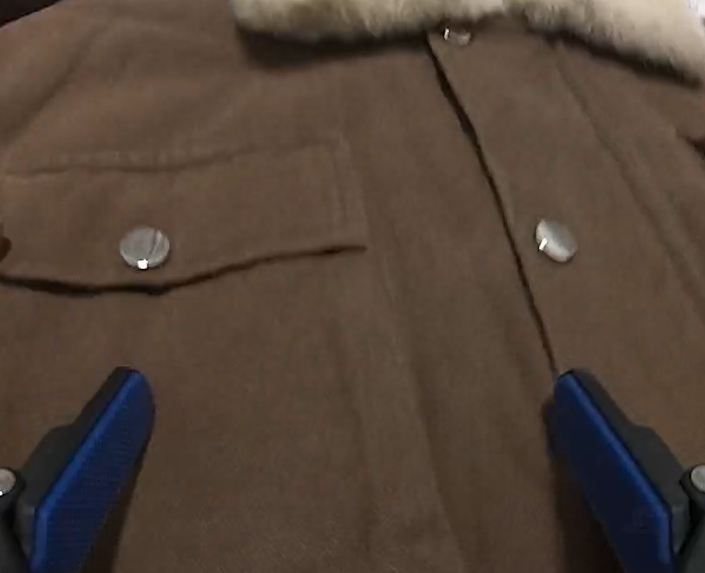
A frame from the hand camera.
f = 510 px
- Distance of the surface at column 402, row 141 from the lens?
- 159 mm
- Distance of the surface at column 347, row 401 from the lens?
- 108 mm
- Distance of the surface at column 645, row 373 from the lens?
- 114 mm
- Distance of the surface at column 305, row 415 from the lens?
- 106 mm
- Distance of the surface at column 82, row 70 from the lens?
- 163 mm
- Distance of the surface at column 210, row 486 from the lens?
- 95 mm
